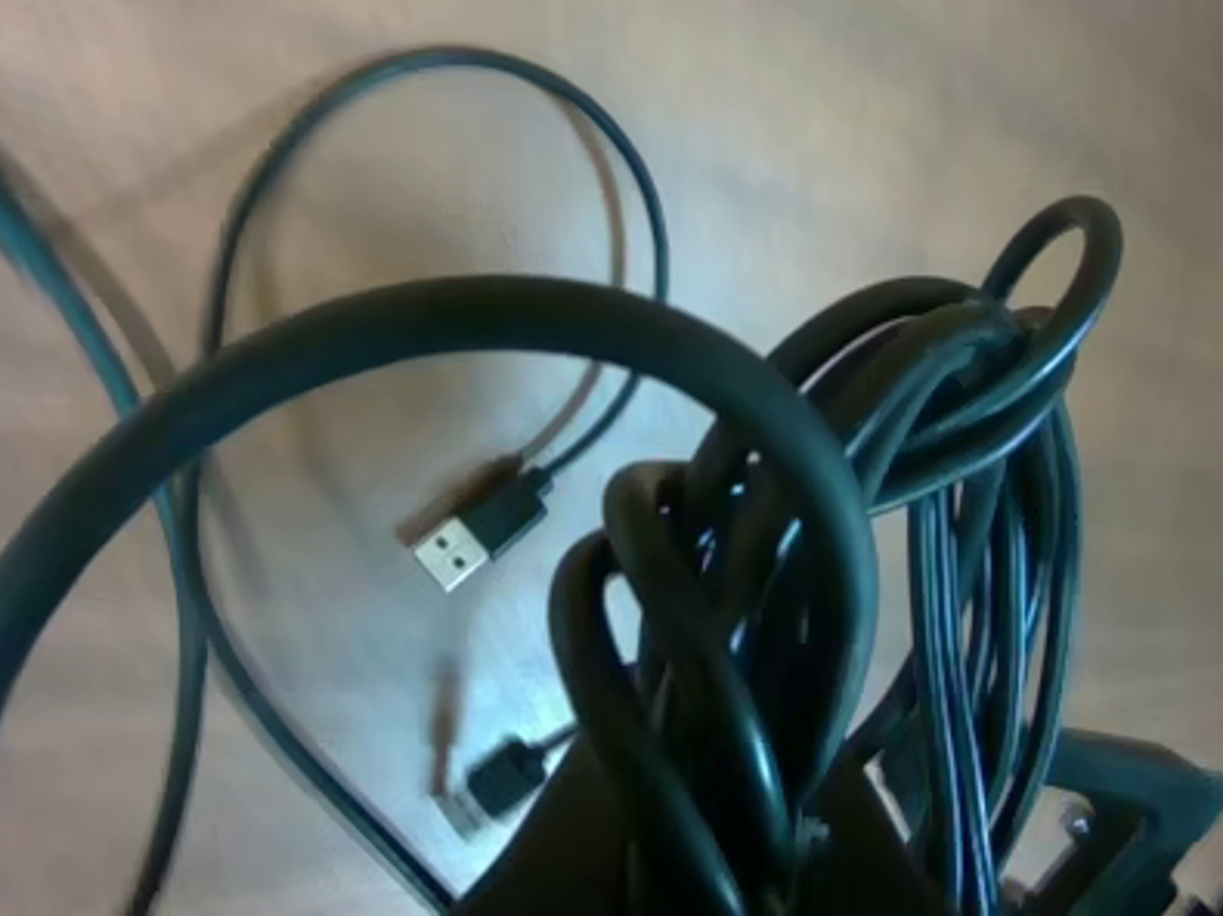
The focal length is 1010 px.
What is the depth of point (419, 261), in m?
0.211
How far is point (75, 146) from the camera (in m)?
0.167
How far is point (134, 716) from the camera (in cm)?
19.5
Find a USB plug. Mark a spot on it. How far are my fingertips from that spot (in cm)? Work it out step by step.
Where the fingertips would meet: pixel (707, 717), depth ≈ 9.5 cm
USB plug: pixel (500, 515), depth ≈ 23.6 cm
Ahead = object depth - fingertip depth = 23.6 - 9.5 = 14.1 cm
Right of the fingertips ≈ -5.0 cm
Down from the fingertips ≈ 0.2 cm
Total distance = √(ahead² + right² + down²) = √(14.1² + (-5.0)² + 0.2²) = 15.0 cm
